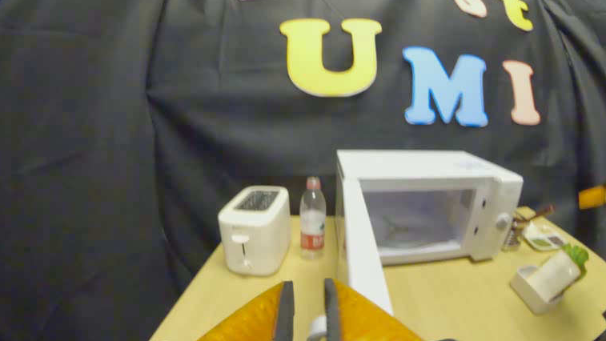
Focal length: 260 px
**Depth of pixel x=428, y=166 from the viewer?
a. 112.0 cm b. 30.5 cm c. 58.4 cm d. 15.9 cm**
c

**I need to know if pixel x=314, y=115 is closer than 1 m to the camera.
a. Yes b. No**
a

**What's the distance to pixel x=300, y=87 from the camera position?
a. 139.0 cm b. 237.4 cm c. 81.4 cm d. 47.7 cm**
c

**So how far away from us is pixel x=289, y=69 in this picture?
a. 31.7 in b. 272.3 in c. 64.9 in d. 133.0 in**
a

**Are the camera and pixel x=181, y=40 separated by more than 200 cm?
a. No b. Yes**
a

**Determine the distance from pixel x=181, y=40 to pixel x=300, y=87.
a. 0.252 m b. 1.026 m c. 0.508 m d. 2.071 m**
c

